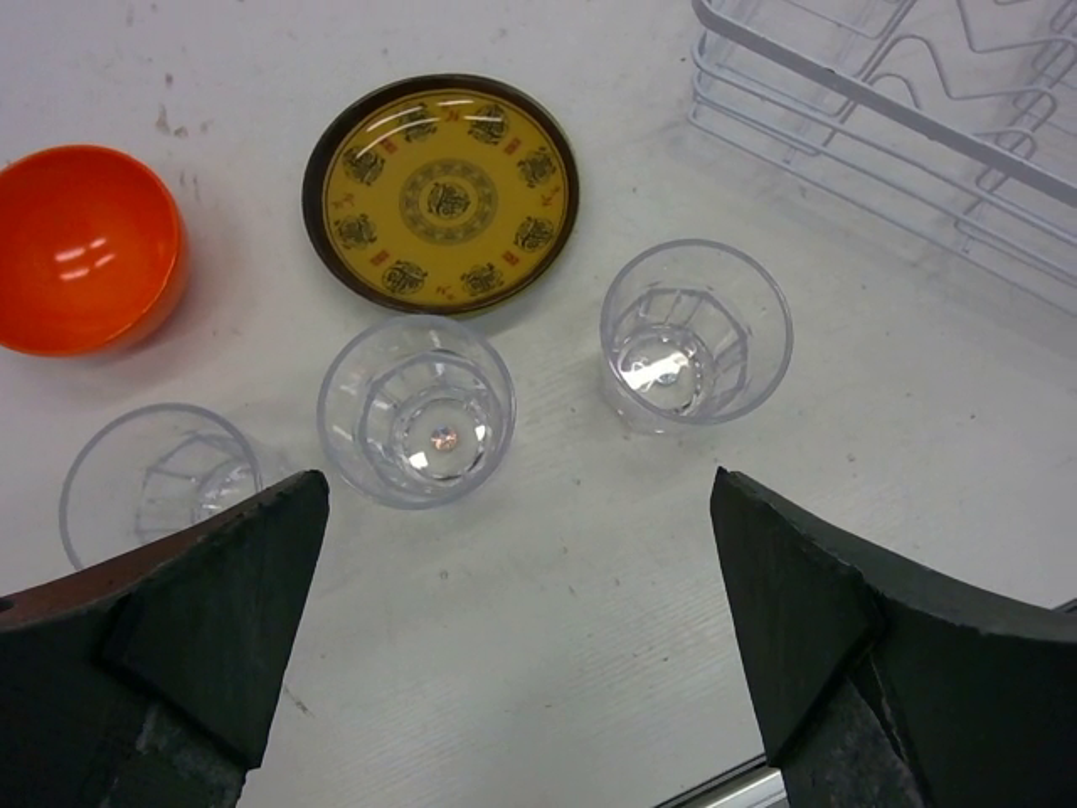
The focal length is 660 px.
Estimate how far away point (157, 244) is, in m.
0.349
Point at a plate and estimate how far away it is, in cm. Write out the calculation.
Position in the image: (443, 180)
Edge pixels: (303, 194), (578, 194)
Size in the image = 578 - 303 = 275 px
Actual size: about 15.0 cm
Distance = focal length * actual size / size in the image = 660 * 15.0 / 275 = 36.0 cm
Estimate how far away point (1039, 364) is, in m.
0.371
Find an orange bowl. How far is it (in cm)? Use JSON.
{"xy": [91, 228], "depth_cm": 35.0}
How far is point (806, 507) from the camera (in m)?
0.355
